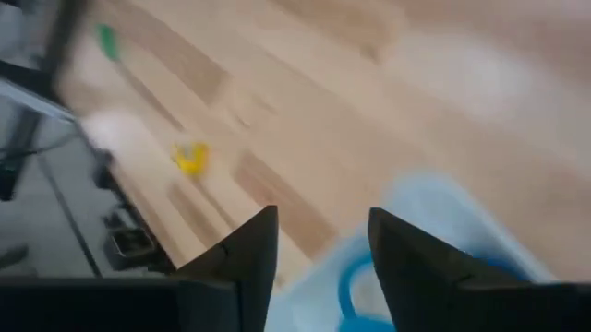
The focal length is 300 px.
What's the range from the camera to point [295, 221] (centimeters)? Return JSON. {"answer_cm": 28.8}
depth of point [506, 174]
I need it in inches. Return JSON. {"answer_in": 8.0}
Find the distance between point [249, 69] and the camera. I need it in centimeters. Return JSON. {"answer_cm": 33.1}
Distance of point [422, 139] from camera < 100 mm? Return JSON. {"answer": false}
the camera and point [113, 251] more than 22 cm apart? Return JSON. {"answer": true}
